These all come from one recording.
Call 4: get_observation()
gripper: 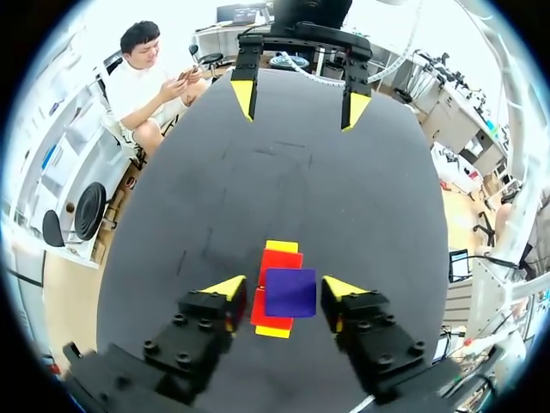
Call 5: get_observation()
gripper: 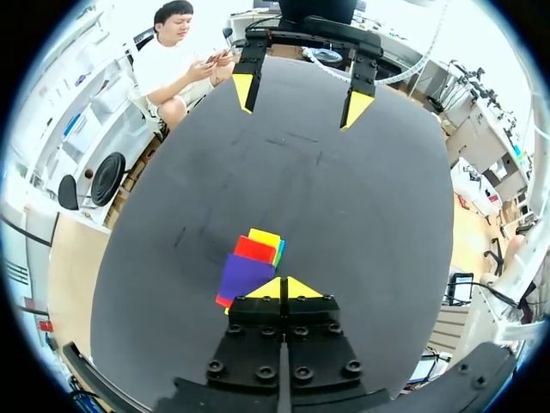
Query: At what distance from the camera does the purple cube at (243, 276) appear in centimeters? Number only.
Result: 13.2
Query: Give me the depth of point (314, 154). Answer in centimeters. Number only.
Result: 31.6
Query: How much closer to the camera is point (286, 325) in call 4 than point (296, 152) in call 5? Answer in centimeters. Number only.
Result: 19.8
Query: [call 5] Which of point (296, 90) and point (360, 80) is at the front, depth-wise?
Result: point (360, 80)
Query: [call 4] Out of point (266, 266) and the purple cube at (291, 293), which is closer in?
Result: purple cube at (291, 293)
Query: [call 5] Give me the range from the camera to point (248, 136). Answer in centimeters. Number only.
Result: 33.2
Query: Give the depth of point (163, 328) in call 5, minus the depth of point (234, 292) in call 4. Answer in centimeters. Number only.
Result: 11.3
